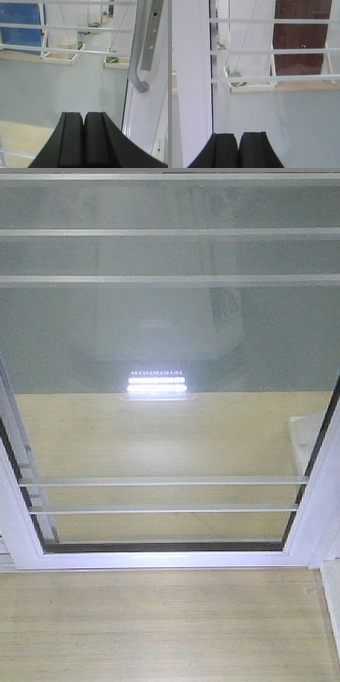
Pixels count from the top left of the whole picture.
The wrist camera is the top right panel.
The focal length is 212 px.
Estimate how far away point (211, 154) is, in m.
0.094
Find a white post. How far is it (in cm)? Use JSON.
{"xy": [193, 85], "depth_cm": 48.6}
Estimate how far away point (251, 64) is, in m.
0.511
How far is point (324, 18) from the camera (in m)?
0.571
